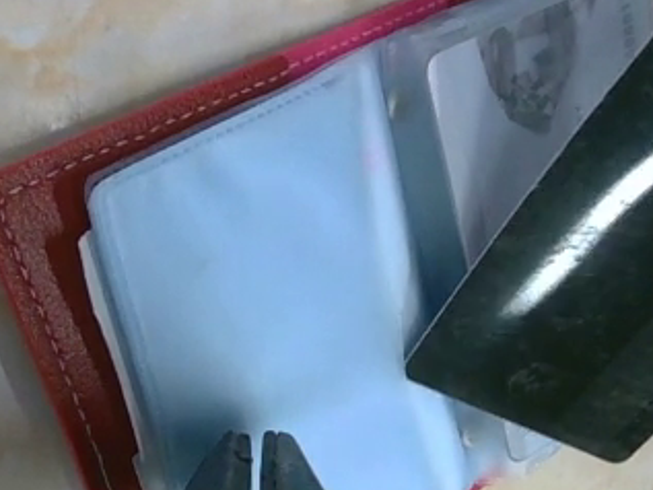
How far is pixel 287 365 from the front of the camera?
0.503ft

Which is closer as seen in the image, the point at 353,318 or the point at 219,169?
the point at 219,169

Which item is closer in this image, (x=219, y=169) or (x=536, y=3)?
(x=219, y=169)

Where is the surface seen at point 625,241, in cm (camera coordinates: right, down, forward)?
(5.1, 0.0, 15.7)

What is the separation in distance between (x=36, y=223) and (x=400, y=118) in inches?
2.68

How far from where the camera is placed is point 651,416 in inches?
6.87

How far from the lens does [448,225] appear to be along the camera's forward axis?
168mm

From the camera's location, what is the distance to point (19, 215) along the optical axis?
0.12 m

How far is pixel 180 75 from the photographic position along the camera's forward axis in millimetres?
144

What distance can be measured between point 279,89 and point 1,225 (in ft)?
0.17

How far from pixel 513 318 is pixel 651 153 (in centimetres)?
3.7

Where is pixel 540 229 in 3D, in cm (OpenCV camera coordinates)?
(3.6, -0.2, 15.8)

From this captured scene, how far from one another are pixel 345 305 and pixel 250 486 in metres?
0.05

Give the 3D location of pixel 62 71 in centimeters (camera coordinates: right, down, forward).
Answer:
(-3.9, -2.5, 13.1)

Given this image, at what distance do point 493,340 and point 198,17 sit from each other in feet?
0.26

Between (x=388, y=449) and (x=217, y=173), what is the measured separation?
66 mm

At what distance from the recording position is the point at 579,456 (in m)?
0.23

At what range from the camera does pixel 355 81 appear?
0.515ft

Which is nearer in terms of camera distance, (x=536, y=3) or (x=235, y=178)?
(x=235, y=178)

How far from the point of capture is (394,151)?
0.16 metres

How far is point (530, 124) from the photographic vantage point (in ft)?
0.58
